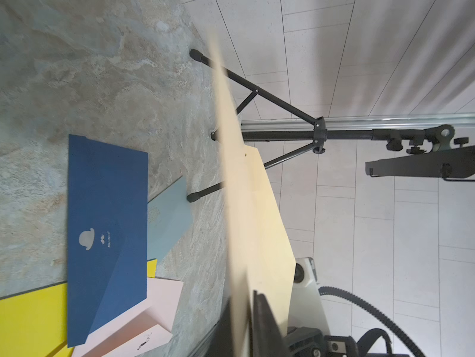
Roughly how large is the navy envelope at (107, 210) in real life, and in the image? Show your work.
Physical size ≈ 22.2 cm
Edges: (106, 322), (108, 144)
Size in pixels = √((108 − 106)² + (322 − 144)²) = 178 px
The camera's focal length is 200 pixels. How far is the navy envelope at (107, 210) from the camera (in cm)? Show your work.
Depth = focal length × physical size ÷ size in pixels = 200 × 22.2 ÷ 178 = 24.9 cm
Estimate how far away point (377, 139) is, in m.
0.404
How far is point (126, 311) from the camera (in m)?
0.302
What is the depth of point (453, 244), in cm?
60.7
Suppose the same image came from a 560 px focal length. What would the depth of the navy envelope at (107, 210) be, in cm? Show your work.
Depth = focal length × physical size ÷ size in pixels = 560 × 22.2 ÷ 178 = 69.8 cm
